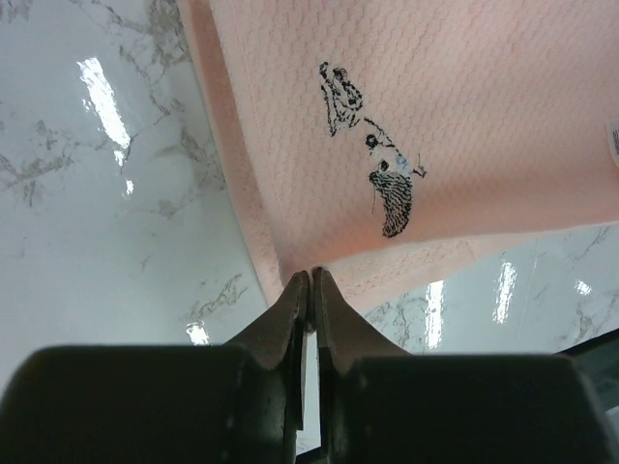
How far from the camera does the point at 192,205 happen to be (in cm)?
16.2

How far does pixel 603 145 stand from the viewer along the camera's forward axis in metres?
0.208

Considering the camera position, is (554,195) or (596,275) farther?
(596,275)

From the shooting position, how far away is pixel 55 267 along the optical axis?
0.156 m

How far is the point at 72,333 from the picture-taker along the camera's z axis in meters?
0.171

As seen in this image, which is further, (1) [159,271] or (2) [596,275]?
(2) [596,275]

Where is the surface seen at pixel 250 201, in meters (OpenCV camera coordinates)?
(-0.028, -0.014, 0.168)

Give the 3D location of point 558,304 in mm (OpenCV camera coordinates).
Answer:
(185, 54, 285)

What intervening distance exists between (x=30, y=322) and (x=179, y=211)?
0.268 ft

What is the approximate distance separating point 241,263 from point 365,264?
64 millimetres

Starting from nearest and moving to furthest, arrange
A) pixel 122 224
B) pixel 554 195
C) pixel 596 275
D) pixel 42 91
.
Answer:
pixel 42 91 < pixel 122 224 < pixel 554 195 < pixel 596 275

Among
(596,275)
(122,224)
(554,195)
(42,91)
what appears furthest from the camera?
(596,275)

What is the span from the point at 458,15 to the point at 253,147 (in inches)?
3.89

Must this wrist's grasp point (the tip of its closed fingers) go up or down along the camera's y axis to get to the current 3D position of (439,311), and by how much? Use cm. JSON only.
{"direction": "down", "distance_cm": 3.2}

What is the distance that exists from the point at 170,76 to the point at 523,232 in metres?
0.208

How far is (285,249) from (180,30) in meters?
0.099

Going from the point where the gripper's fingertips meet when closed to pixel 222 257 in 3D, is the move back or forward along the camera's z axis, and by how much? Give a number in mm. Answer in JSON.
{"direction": "forward", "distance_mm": 29}

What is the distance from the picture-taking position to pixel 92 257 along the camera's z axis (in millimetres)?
159

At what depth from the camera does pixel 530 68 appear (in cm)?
17.4

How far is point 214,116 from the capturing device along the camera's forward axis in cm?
14.8

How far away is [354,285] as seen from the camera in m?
0.206

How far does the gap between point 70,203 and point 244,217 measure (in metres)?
0.068

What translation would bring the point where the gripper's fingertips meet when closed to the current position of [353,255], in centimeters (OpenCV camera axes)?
(2.1, -0.7, 4.1)

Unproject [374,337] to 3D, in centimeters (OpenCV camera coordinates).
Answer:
(1.3, 2.3, 8.5)

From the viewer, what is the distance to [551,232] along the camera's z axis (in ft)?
0.799

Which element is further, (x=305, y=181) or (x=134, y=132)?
(x=305, y=181)

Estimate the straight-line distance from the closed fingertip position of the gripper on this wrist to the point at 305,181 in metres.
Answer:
0.045
